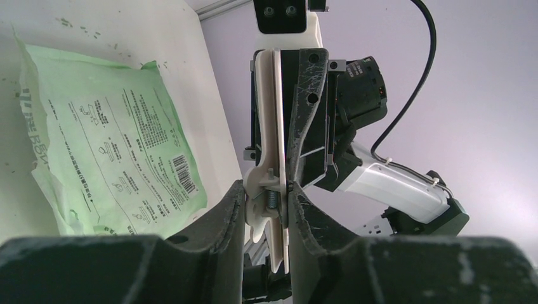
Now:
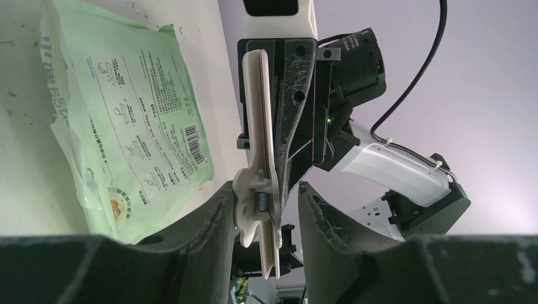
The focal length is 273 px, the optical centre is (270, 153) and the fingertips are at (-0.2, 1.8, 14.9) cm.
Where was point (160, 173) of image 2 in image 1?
[149, 206]
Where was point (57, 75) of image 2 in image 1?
[37, 123]
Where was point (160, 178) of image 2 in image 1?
[149, 212]
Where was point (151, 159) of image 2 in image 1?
[139, 194]
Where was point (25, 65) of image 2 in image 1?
[7, 117]
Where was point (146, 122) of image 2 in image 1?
[133, 157]
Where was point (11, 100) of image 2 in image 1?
out of view
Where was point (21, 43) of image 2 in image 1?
[3, 95]
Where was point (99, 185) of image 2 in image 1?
[84, 225]
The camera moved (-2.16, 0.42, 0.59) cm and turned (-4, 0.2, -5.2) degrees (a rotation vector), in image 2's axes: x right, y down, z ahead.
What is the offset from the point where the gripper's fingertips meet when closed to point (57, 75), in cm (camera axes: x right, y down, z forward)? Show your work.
In image 1: (37, 123)
Lens distortion: small
With the camera's turn undone = (37, 123) rotated by (4, -0.2, 5.2) degrees = (37, 82)
Shift in x = 37 − 57 = -20 px
Pixels from centre = 37 − 270 = -233 px
Depth = (focal length × move right − pixels from centre × move ahead) / shift = (273 × (-2.16) − (-233) × 0.59) / (-20) = (-589.68 − (-137.47)) / (-20) = -452.21 / (-20) = 22.6 cm
Right of the camera ≈ -17.8 cm
Down from the camera ≈ -6.5 cm
Offset = (right, down, depth) − fingertips = (-17.8, -6.5, 22.6) − (-0.2, 1.8, 14.9) = (-17.6, -8.3, 7.7) cm
Is that point where the fingertips would close? no
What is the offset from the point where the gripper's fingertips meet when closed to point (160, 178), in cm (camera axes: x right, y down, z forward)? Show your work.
In image 1: (149, 212)
Lens distortion: small
With the camera's turn undone = (149, 212) rotated by (4, -0.2, 5.2) degrees = (145, 181)
Shift in x = 145 − 160 = -15 px
Pixels from centre = 145 − 270 = -125 px
Depth = (focal length × move right − pixels from centre × move ahead) / shift = (273 × (-2.16) − (-125) × 0.59) / (-15) = (-589.68 − (-73.75)) / (-15) = -515.93 / (-15) = 34.4 cm
Right of the camera ≈ -13.8 cm
Down from the camera ≈ 3.3 cm
Offset = (right, down, depth) − fingertips = (-13.8, 3.3, 34.4) − (-0.2, 1.8, 14.9) = (-13.6, 1.5, 19.5) cm
Is that point where the fingertips would close? no
